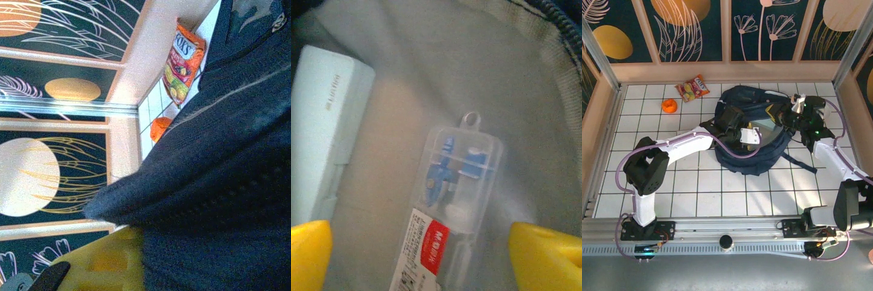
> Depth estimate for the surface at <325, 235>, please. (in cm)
8.6 cm
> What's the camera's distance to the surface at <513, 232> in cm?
9.3 cm
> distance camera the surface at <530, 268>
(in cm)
8.1 cm
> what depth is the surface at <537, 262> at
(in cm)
7.6 cm
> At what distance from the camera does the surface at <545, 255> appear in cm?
7.2 cm
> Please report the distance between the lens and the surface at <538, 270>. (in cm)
7.6 cm
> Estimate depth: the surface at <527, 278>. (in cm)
8.3 cm
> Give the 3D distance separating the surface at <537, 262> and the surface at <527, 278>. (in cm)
1.1 cm
